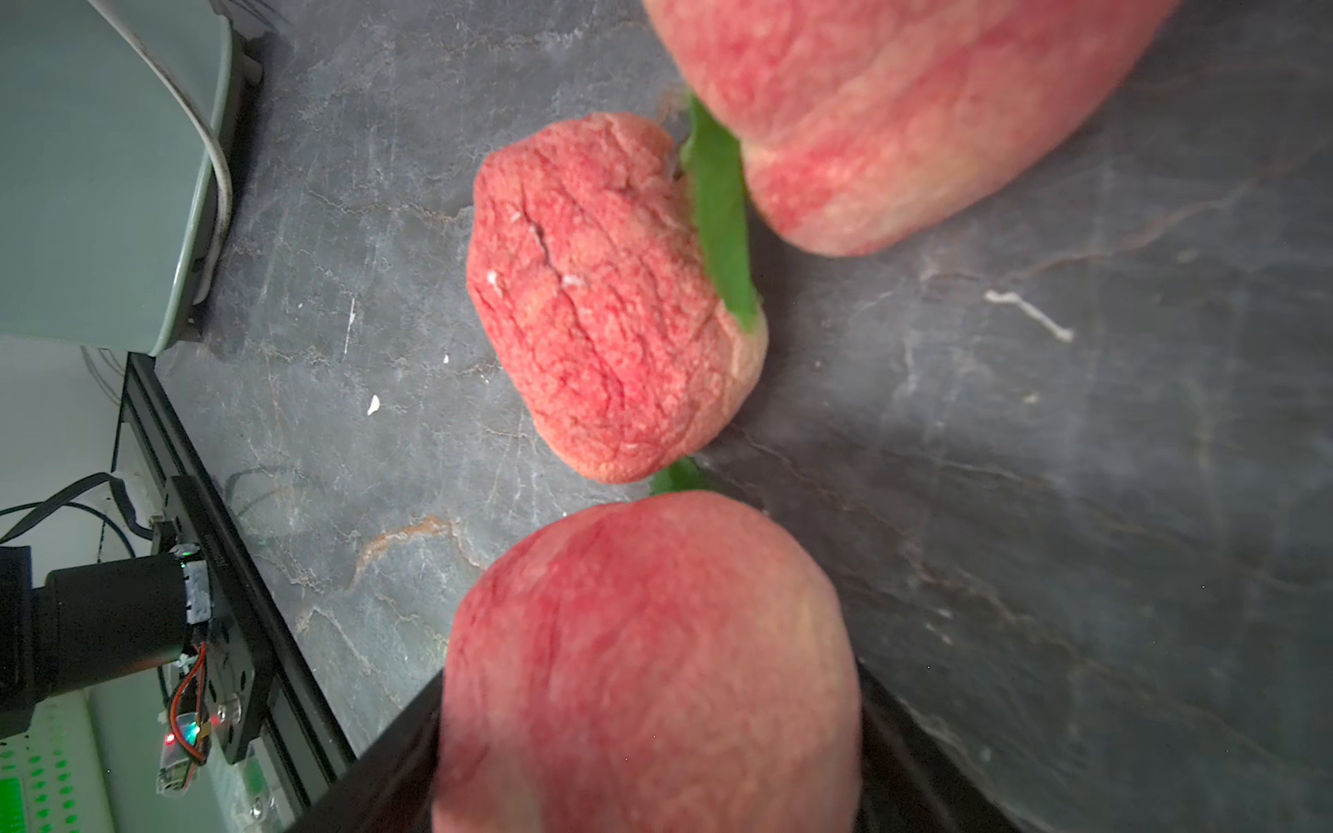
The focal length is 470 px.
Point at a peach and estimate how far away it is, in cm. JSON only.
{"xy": [590, 640], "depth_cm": 6.4}
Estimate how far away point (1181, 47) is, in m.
0.077
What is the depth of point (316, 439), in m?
0.241
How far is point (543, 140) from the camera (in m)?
0.090
